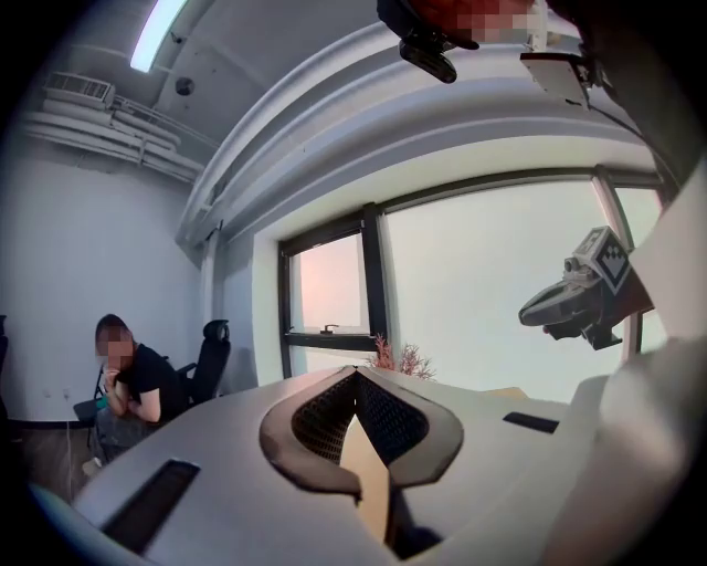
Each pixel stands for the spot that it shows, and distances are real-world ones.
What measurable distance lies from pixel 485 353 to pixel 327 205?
1309 millimetres

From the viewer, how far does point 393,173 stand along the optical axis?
771 millimetres

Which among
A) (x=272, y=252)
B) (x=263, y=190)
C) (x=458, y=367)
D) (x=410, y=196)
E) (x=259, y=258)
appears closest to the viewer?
(x=458, y=367)

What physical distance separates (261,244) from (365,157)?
106.4 cm

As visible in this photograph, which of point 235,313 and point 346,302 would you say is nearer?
point 346,302

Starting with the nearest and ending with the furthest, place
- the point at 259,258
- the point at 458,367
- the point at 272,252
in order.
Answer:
the point at 458,367
the point at 259,258
the point at 272,252

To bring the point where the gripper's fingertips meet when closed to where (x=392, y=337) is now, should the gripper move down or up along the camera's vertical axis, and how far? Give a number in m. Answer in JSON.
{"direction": "down", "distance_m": 0.277}

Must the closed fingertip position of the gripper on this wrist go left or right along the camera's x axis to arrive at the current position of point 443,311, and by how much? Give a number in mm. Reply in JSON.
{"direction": "right", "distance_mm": 522}

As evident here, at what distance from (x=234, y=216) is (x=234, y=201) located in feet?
1.16

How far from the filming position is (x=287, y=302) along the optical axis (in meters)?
1.43

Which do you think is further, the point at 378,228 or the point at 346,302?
the point at 346,302

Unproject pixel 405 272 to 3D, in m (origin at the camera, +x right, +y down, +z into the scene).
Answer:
(0.338, -0.073, 1.017)

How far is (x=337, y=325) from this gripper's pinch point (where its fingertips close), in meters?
1.13

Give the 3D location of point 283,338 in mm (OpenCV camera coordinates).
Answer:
(-609, 487, 1386)

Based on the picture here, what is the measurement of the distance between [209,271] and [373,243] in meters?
1.63

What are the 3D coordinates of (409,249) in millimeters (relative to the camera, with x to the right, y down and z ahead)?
(364, -221, 1017)

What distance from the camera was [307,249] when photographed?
134.5 cm

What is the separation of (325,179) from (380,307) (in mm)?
869

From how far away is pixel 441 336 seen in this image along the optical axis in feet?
2.90

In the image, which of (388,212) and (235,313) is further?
(235,313)

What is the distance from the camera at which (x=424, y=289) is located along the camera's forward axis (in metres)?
0.95

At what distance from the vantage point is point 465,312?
82.8 centimetres

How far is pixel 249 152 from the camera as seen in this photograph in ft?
4.32

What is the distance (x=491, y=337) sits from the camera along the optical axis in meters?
0.74

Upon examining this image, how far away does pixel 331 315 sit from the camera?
4.072 feet

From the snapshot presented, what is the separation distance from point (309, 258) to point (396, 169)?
3.114 ft

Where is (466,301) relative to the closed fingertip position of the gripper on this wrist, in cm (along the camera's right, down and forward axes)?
(63.6, 4.3, 72.0)
